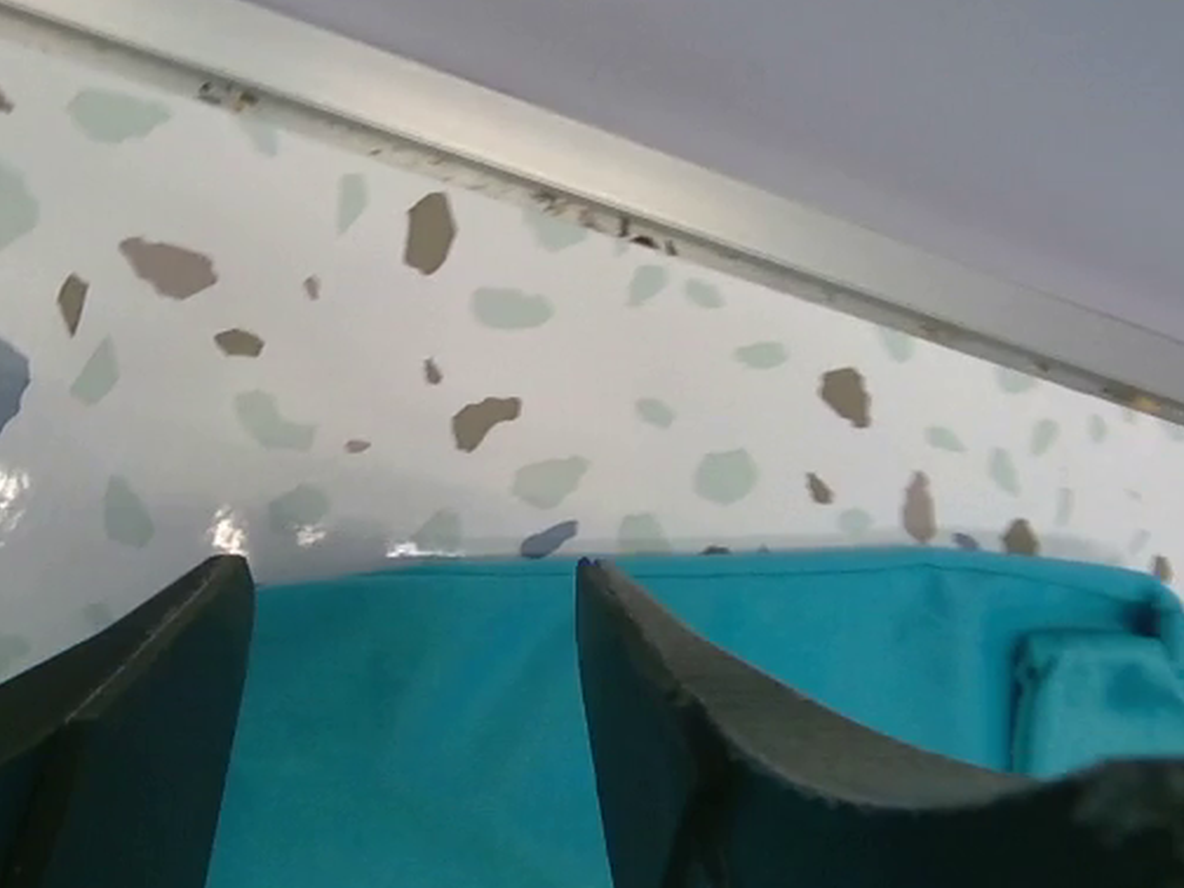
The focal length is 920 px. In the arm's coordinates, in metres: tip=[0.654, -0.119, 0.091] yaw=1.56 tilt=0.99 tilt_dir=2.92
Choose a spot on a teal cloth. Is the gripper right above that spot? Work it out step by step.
Teal cloth: at (412, 832)
Going straight down, the gripper lands at: (334, 562)
Error right in the picture ≈ 0.020 m
Error up in the picture ≈ -0.062 m
Picture right, in the arm's axes = (cos(yaw), sin(yaw)) = (cos(1.56), sin(1.56)) = (0.011, 1.000)
Picture up, in the arm's axes = (-sin(yaw), cos(yaw)) = (-1.000, 0.011)
Move = error right × picture right + error up × picture up = 0.020 × (0.011, 1.000) + (-0.062) × (-1.000, 0.011) = (0.062, 0.019) m
New position = tip + move = (0.654, -0.119) + (0.062, 0.019) = (0.716, -0.100) m
Length of the move = √(0.062² + 0.019²) = 0.065 m
Lined up (within 0.02 m)? 0.065 ≥ 0.02, so no
